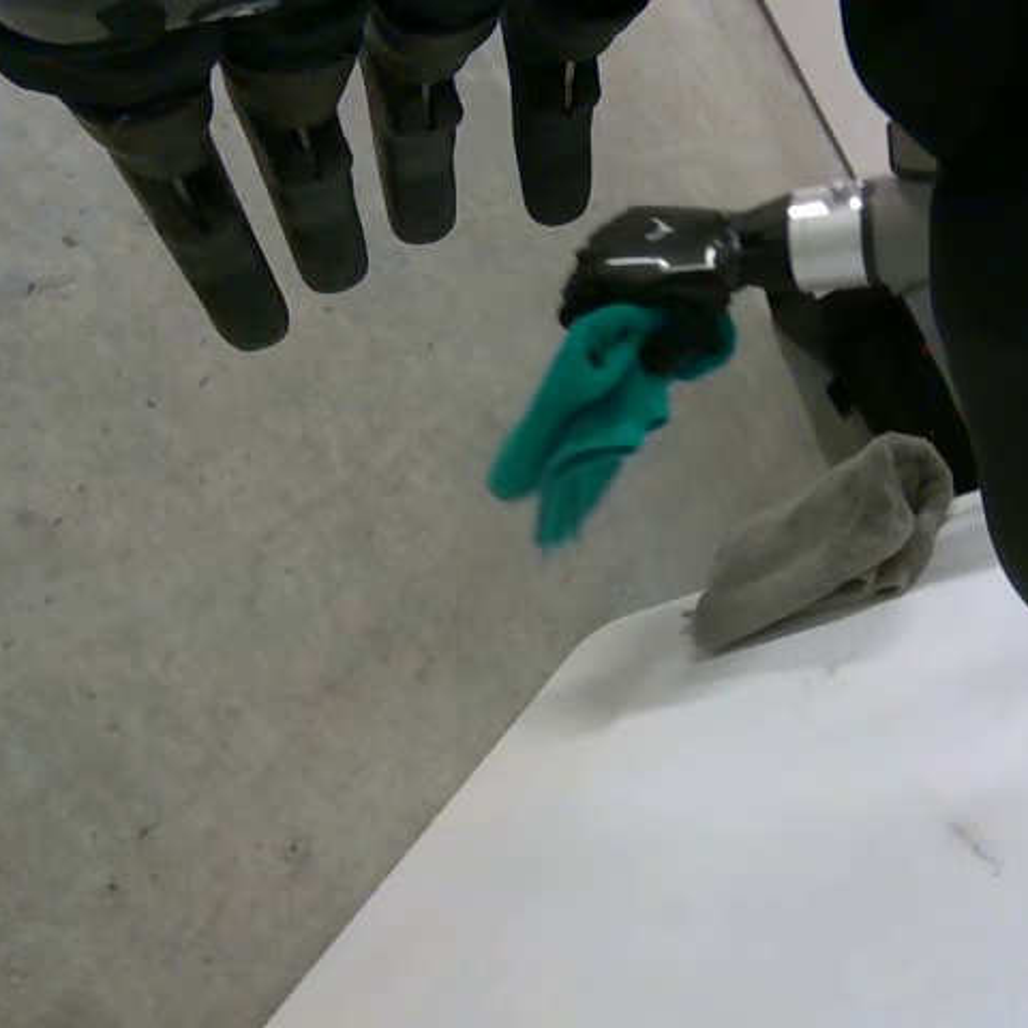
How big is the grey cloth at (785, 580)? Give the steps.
Real size ≈ 24.5 cm
Edge pixels: (694, 639), (950, 476)
Apparent size = √((950 − 694)² + (639 − 476)²) = 303 px
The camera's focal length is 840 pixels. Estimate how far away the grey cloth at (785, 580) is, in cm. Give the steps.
Distance = focal length × real size / apparent size = 840 × 24.5 / 303 = 67.9 cm
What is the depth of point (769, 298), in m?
1.753
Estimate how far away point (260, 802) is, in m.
0.665
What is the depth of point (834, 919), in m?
0.390
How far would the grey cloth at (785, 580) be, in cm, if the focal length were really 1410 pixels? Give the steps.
Distance = focal length × real size / apparent size = 1410 × 24.5 / 303 = 114.0 cm
